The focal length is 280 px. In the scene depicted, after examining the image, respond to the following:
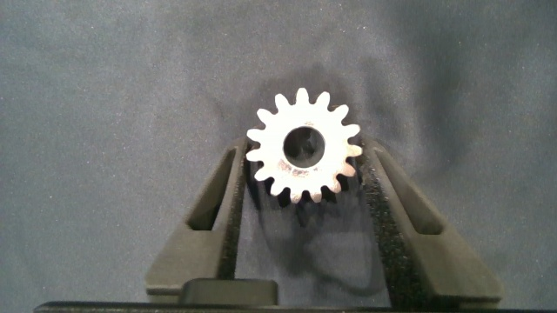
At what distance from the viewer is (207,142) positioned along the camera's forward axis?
127 millimetres

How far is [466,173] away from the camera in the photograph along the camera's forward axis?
0.13 metres

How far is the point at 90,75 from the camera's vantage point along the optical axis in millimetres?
124

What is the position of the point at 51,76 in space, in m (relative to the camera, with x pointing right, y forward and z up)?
(-0.101, 0.124, 0.035)

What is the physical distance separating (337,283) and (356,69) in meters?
0.10

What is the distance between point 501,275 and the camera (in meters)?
0.14

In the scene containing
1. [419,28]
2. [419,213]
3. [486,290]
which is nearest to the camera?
[486,290]

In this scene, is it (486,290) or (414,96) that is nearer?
(486,290)

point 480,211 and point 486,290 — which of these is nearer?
point 486,290

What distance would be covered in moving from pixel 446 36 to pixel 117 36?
14.2 centimetres

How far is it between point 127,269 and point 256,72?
11.3 centimetres

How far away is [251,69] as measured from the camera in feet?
0.40

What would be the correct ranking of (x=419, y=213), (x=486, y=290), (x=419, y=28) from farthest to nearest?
(x=419, y=28), (x=419, y=213), (x=486, y=290)

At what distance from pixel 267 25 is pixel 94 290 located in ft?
0.50

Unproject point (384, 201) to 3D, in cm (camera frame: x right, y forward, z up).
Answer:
(3.3, 8.8, -1.4)

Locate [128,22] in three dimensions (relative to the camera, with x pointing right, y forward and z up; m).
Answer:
(-0.064, 0.120, 0.058)

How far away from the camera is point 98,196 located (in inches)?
5.20

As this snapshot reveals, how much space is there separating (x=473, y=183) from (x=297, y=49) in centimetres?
10.1

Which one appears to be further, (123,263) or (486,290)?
(123,263)

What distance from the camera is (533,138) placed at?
126 millimetres

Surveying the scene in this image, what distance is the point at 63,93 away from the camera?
125 millimetres

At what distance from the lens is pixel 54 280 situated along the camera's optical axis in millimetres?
138

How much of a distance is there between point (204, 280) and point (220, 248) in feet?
0.04
